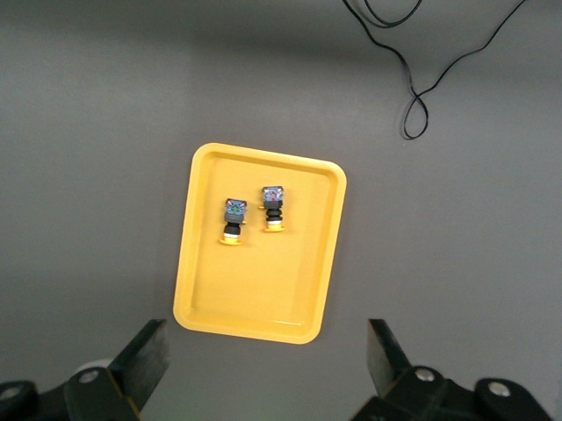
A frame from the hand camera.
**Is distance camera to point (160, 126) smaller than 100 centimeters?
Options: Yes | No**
Yes

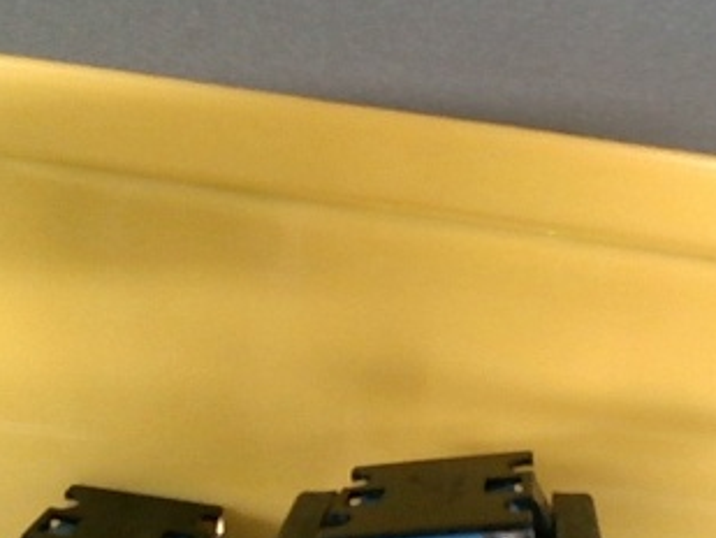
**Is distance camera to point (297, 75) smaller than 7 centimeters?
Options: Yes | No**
No

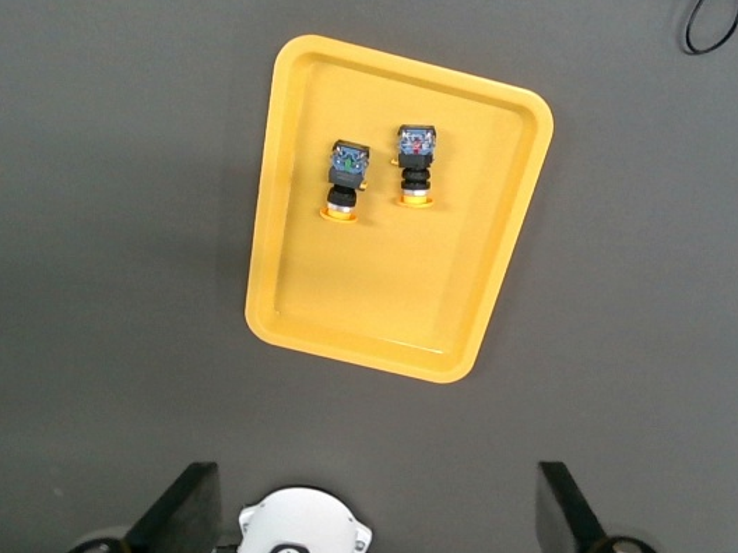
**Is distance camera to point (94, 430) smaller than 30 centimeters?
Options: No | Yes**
No

